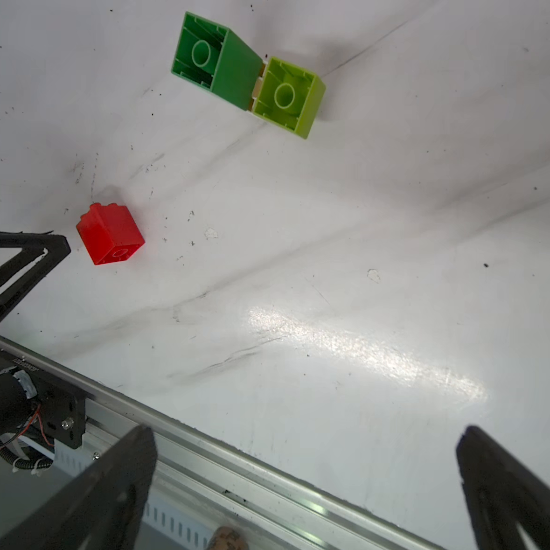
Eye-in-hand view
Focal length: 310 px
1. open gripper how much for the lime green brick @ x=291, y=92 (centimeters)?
4 cm
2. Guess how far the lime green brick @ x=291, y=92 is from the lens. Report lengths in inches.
7 in
